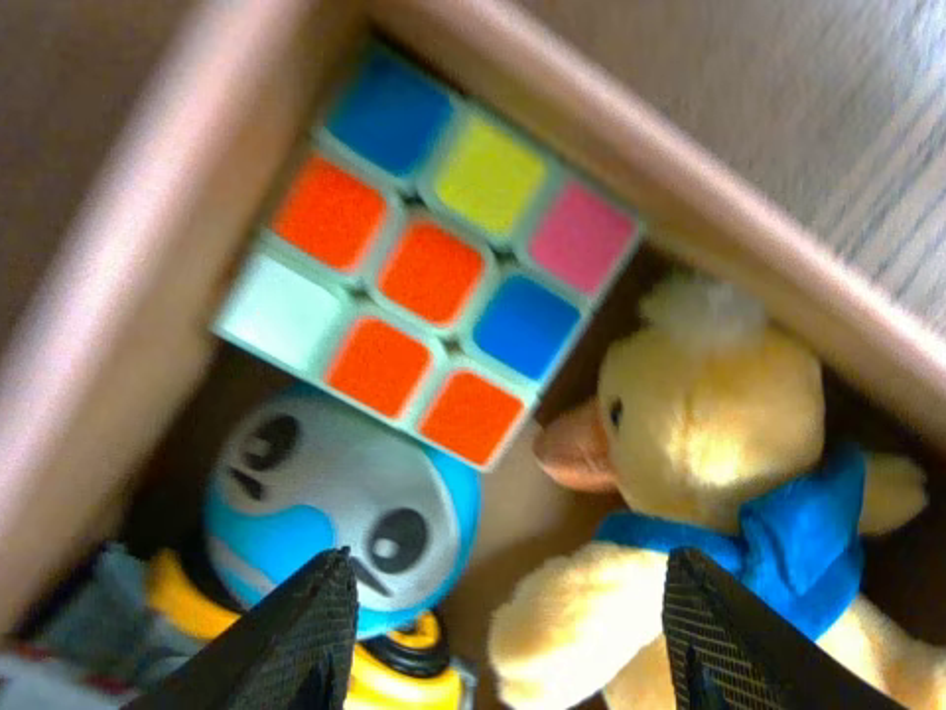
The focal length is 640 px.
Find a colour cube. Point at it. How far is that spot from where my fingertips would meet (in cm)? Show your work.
Where the fingertips would meet: at (507, 583), depth ≈ 9.5 cm
Colour cube: at (444, 247), depth ≈ 11.1 cm
Ahead = object depth - fingertip depth = 11.1 - 9.5 = 1.6 cm
Right of the fingertips ≈ -1.1 cm
Down from the fingertips ≈ -5.3 cm
Total distance = sqrt(ahead^2 + right^2 + down^2) = sqrt(1.6^2 + (-1.1)^2 + (-5.3)^2) = 5.6 cm
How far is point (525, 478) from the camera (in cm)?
18.4
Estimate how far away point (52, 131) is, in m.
0.15
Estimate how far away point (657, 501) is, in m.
0.14
